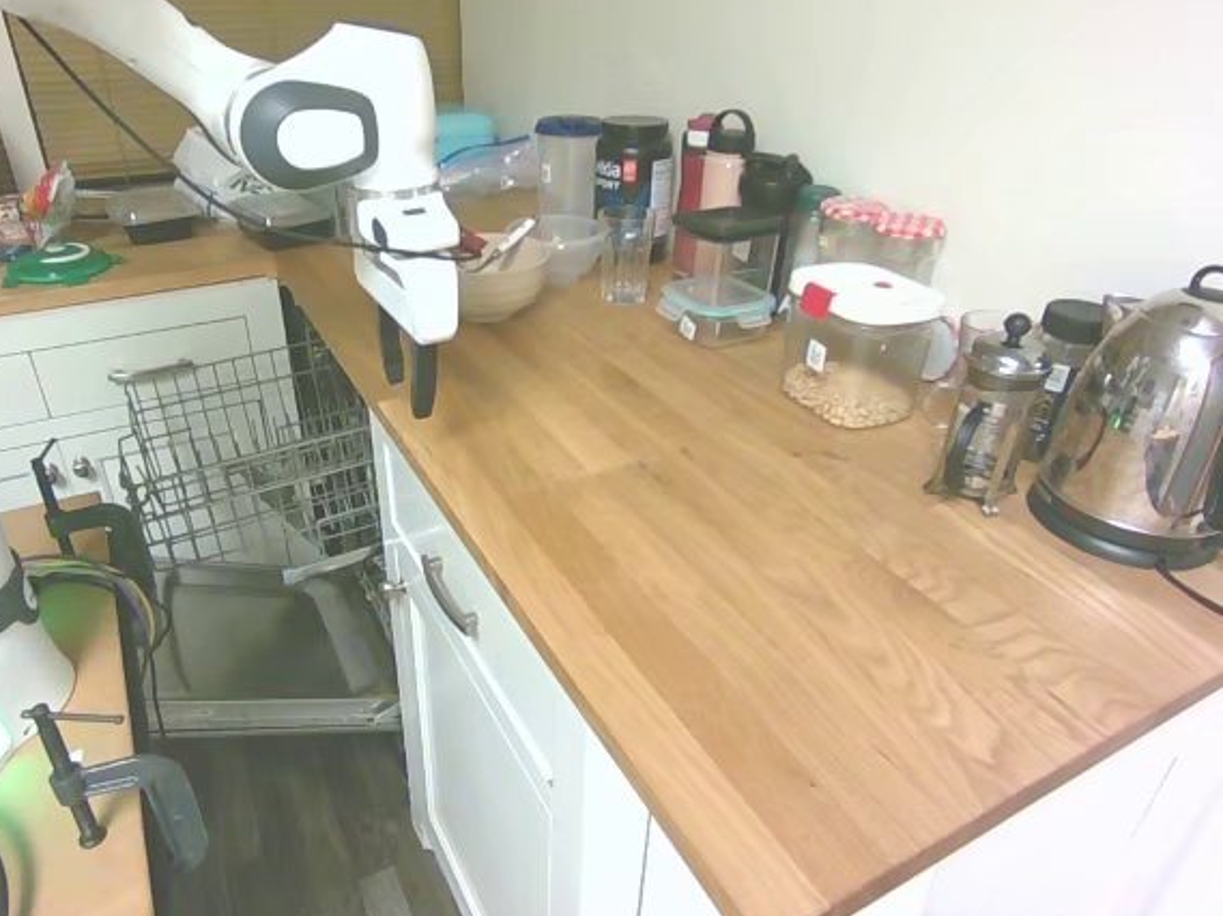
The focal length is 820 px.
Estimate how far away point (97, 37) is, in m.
0.645
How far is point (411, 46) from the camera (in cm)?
68.6
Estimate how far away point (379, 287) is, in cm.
81.1
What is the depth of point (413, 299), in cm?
71.4
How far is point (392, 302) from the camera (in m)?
0.782
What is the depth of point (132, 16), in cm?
65.3
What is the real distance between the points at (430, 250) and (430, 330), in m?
0.069
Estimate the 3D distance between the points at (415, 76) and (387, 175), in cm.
8.4
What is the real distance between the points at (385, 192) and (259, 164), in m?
0.110
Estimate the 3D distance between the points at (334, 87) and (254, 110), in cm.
6.5
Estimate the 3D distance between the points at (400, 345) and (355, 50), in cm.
30.3
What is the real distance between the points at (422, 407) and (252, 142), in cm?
28.9
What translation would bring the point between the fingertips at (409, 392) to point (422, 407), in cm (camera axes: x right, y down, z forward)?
1.9, 1.7, -4.1
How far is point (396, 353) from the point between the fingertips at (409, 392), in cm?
4.9
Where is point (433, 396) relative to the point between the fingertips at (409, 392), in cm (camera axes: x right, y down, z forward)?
3.0, 0.6, -4.3
